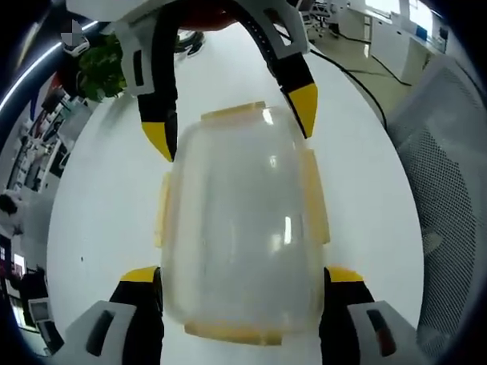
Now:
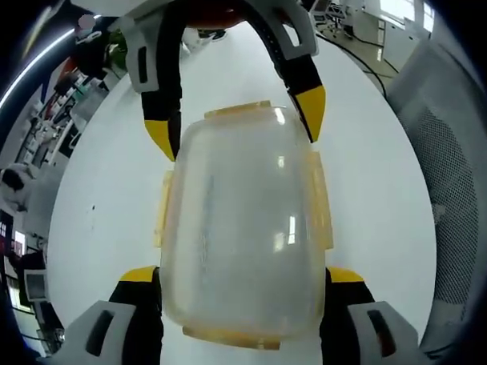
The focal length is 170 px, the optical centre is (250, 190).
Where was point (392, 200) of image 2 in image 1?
[376, 276]
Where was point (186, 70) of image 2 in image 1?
hidden
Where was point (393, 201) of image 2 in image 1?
[377, 277]
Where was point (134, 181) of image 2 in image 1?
[114, 239]
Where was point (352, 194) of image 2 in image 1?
hidden
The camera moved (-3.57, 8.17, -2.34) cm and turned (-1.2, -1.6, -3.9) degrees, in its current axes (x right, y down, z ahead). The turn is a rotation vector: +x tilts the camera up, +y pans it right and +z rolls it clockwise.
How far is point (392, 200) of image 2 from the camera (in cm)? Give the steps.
Same point in image 1: (376, 276)
Lens distortion: too large to triangulate
Depth ≈ 14.1 cm
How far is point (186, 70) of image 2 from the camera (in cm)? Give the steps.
Same point in image 1: hidden, so can't triangulate
Depth ≈ 39.7 cm
